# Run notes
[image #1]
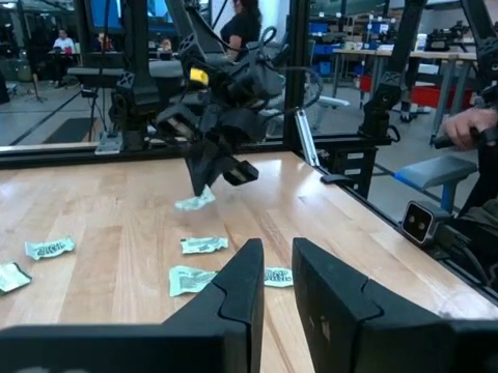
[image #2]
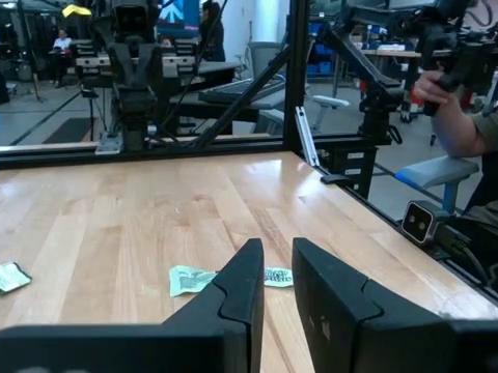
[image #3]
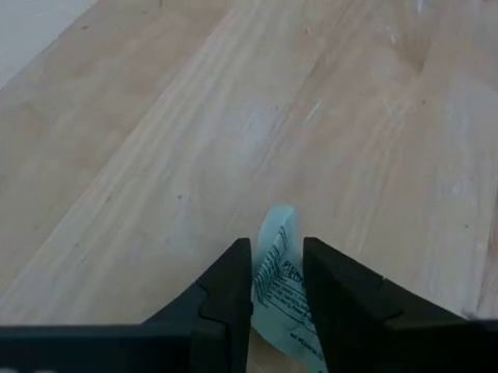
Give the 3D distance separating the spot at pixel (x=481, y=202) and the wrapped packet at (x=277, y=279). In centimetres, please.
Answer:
roughly 9.4 cm
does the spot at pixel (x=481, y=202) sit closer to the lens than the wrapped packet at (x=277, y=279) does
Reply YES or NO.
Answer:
NO
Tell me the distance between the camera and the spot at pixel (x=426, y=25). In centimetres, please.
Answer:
roughly 17.1 cm
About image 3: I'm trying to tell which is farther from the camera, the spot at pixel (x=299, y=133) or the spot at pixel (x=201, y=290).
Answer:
the spot at pixel (x=299, y=133)
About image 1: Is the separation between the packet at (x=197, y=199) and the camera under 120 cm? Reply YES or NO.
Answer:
YES
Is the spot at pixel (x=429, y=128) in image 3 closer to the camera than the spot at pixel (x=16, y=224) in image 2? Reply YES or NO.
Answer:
YES
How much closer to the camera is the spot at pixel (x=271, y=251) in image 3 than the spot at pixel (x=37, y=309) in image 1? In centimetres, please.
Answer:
21.5 cm
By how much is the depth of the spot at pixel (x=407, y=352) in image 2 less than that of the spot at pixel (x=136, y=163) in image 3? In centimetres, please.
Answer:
6.8 cm
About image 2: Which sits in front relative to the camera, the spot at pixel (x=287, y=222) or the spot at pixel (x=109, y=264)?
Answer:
the spot at pixel (x=109, y=264)
